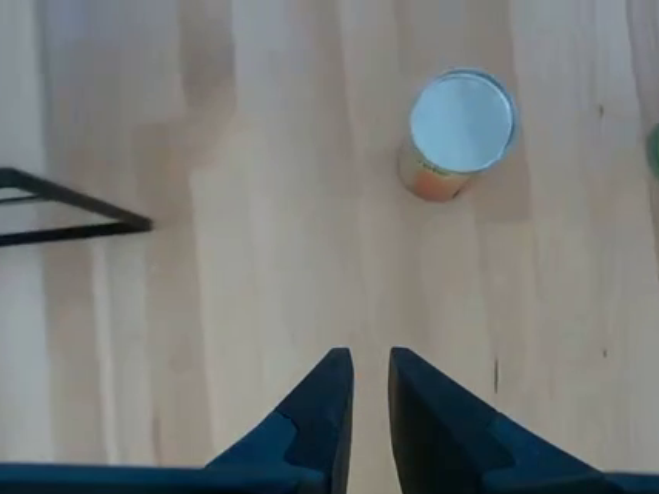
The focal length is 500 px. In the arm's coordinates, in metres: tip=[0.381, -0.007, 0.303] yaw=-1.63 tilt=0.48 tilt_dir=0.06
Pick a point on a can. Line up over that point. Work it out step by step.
Can: pixel (464, 113)
Going straight down, the gripper lands at: (357, 352)
Offset right in the image ≈ 0.070 m
Offset up in the image ≈ 0.155 m
Image right, in the arm's axes = (cos(yaw), sin(yaw)) = (cos(-1.63), sin(-1.63)) = (-0.059, -0.998)
Image up, in the arm's axes = (-sin(yaw), cos(yaw)) = (0.998, -0.059)
Move = offset right * image right + offset up * image up = 0.070 * (-0.059, -0.998) + 0.155 * (0.998, -0.059) = (0.151, -0.079) m
Goal = tip + move = (0.381, -0.007) + (0.151, -0.079) = (0.532, -0.086) m
Distance to move = sqrt(0.151^2 + (-0.079)^2) = 0.170 m
Lined up before the move (within 0.02 m)? 0.170 >= 0.02, so no
